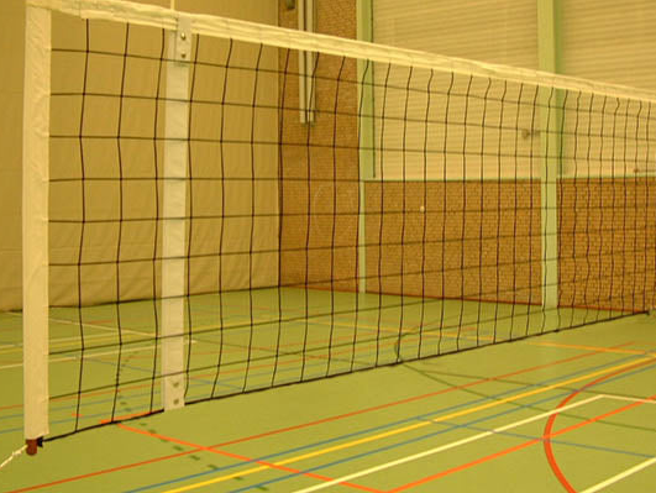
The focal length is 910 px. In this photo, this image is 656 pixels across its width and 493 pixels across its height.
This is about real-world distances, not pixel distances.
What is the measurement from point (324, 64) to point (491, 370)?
658cm

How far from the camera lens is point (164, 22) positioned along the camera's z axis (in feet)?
11.4

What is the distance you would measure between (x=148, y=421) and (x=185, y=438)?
0.48 metres

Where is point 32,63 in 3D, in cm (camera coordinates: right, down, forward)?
(-98, -61, 308)

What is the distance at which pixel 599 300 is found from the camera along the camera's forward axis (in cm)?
973

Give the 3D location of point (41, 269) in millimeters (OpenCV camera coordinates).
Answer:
(-939, 75, 3064)

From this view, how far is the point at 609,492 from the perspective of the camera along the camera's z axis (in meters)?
3.90

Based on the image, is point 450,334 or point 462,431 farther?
point 450,334

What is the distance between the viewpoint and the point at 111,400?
5816 mm

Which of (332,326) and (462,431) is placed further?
(332,326)

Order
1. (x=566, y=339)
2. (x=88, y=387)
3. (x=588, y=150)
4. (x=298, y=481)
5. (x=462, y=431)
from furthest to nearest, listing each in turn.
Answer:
(x=588, y=150) → (x=566, y=339) → (x=88, y=387) → (x=462, y=431) → (x=298, y=481)

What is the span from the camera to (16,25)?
10244mm

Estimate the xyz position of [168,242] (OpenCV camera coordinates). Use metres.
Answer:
(-0.59, -0.02, 3.45)

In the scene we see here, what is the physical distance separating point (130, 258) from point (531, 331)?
17.5 feet

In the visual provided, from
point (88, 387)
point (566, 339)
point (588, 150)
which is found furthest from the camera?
point (588, 150)

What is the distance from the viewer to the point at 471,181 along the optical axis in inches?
435

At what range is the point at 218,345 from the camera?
26.3 ft

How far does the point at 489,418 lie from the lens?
5266 millimetres

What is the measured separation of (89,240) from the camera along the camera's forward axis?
1105 centimetres

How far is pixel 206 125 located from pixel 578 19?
16.1ft

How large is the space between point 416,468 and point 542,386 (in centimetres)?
208

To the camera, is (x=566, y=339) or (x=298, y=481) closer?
(x=298, y=481)

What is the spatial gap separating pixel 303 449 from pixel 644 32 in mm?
6934
